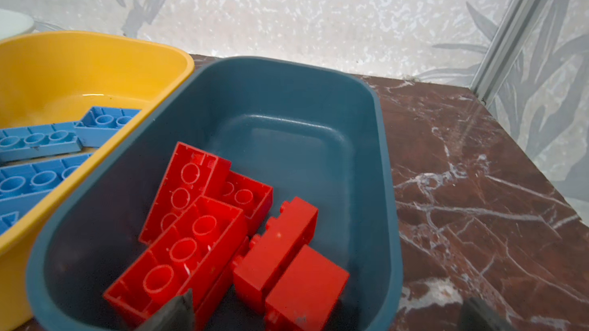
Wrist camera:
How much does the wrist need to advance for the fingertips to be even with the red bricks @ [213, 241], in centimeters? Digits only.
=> 5.3
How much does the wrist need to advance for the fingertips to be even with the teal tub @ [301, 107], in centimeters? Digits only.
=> 22.7
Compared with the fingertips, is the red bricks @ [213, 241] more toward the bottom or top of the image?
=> top
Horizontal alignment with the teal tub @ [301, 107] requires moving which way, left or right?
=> left
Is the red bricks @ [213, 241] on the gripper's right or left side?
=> left
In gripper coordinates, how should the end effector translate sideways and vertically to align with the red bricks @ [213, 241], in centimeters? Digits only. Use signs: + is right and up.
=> -5.8, -2.0
